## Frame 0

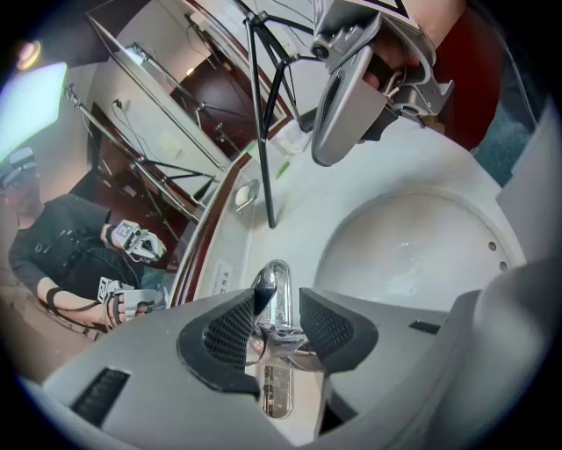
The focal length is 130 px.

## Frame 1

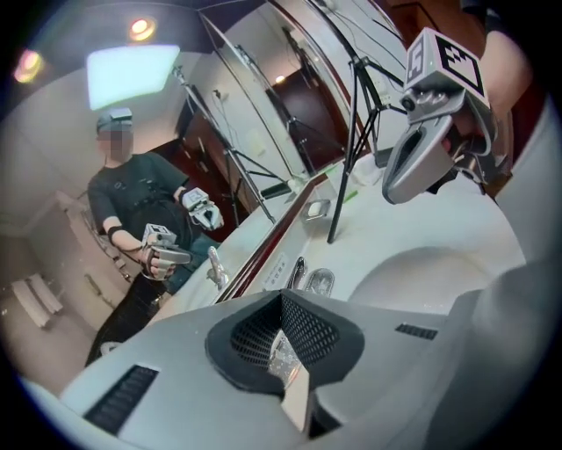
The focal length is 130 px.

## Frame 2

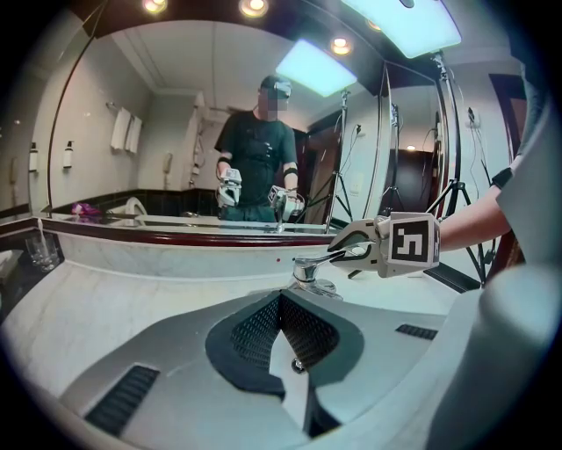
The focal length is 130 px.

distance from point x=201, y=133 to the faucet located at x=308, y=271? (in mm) 2362 millimetres
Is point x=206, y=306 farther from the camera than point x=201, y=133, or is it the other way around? point x=201, y=133
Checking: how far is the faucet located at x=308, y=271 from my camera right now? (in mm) 283 millimetres
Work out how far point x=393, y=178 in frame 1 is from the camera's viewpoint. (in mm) 110 millimetres
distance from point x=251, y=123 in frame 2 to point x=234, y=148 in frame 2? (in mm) 205 millimetres
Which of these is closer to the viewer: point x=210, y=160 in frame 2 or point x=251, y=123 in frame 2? point x=251, y=123 in frame 2
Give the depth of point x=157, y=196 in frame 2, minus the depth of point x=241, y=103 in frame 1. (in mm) 565 millimetres
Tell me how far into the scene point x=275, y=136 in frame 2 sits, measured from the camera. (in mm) 804 millimetres
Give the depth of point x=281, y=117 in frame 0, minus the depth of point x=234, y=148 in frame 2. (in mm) -256 millimetres
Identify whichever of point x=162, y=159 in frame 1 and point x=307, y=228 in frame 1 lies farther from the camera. point x=162, y=159 in frame 1
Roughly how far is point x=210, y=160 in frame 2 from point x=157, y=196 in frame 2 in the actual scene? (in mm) 968 millimetres
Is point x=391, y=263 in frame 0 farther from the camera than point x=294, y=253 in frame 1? no
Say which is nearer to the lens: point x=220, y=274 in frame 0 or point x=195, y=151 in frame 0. point x=220, y=274 in frame 0
